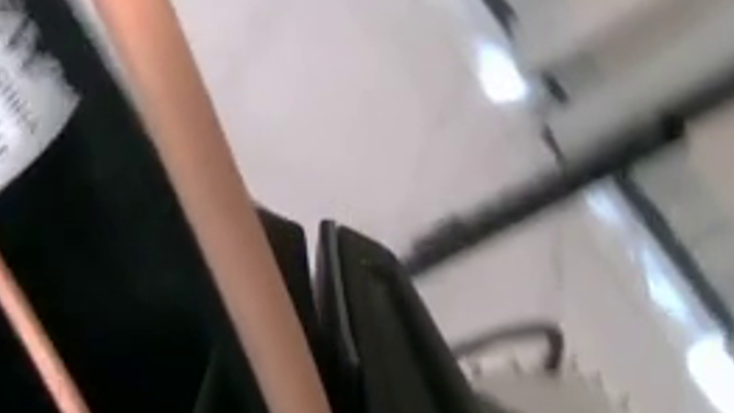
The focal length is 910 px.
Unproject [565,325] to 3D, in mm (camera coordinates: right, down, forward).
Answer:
(305, 189, 1479)

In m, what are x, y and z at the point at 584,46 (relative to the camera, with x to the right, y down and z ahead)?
(0.325, -0.243, 1.477)

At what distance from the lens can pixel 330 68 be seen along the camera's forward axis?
1421mm

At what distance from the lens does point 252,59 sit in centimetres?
135.4

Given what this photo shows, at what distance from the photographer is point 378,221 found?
1.37 m

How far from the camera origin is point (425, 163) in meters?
1.45

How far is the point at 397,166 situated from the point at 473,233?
0.65 metres

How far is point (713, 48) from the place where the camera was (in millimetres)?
1333

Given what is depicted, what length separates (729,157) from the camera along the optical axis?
1.49 metres

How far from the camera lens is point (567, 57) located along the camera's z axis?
149.8cm

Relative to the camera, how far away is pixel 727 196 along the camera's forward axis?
4.999 feet

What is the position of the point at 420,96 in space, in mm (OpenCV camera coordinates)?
(76, -173, 1487)

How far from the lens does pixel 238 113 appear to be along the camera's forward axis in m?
1.31
